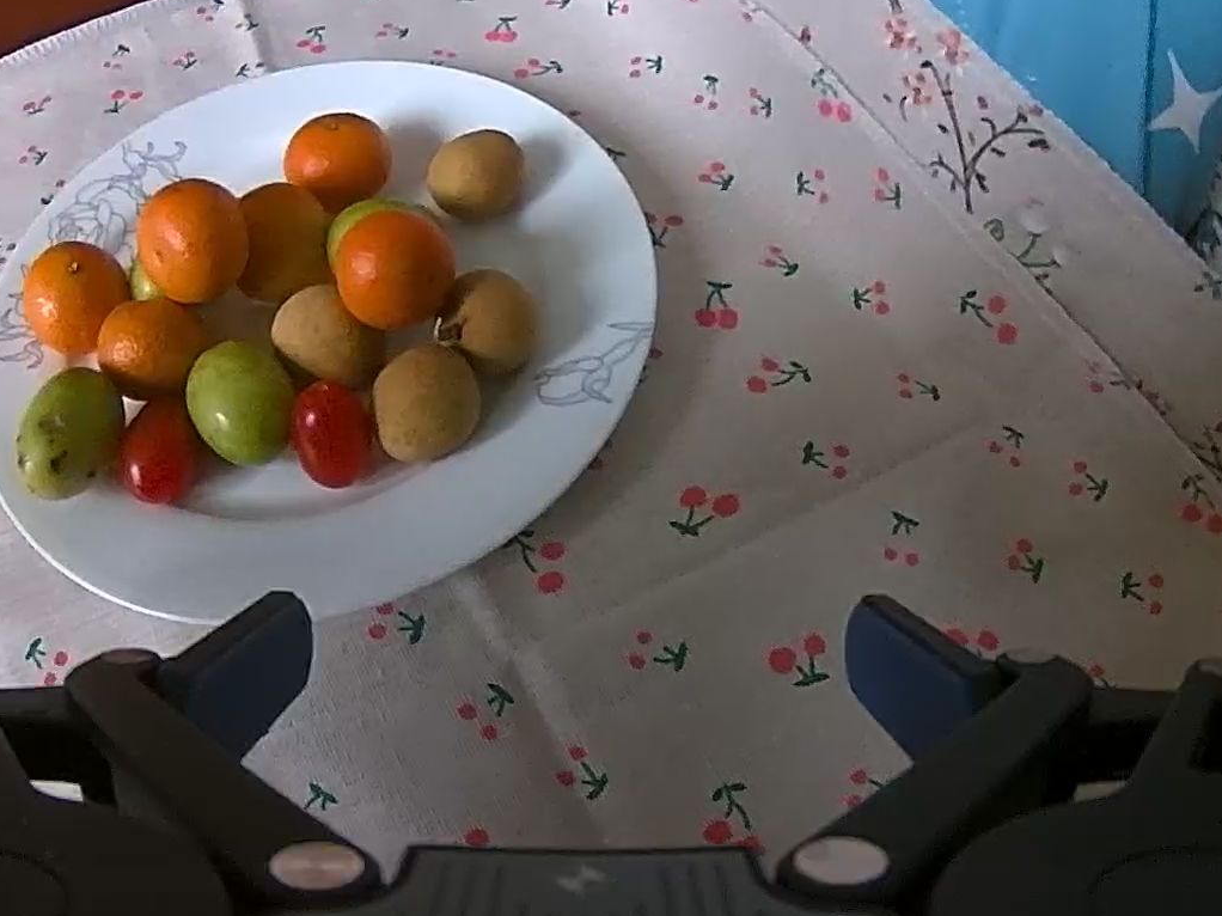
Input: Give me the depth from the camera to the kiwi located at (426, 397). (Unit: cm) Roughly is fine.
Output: 21 centimeters from the camera.
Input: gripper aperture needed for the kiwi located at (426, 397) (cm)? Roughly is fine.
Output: Best guess: 3 centimeters.
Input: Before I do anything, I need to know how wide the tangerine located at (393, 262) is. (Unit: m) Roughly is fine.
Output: 0.03 meters
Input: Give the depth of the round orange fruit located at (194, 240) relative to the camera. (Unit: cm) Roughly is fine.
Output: 21 centimeters.
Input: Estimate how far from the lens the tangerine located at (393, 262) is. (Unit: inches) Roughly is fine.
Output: Approximately 8 inches.
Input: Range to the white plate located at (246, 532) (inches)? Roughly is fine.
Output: Estimated at 8 inches.
